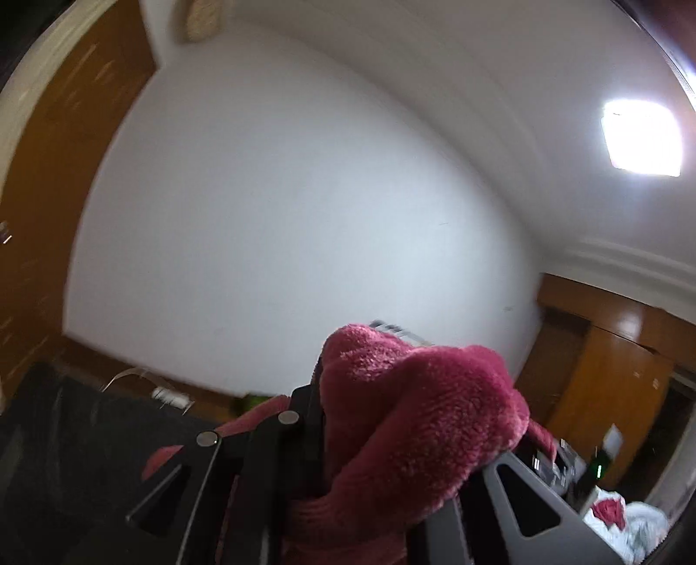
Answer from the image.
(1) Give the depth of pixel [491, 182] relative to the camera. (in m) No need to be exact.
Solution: 2.34 metres
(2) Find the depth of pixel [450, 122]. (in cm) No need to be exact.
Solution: 179 centimetres
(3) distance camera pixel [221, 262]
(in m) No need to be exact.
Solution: 1.57 metres
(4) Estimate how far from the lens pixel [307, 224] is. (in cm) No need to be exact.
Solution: 175 centimetres
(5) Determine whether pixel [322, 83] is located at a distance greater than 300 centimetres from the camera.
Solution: no
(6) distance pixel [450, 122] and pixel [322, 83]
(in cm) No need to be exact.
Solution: 109 centimetres
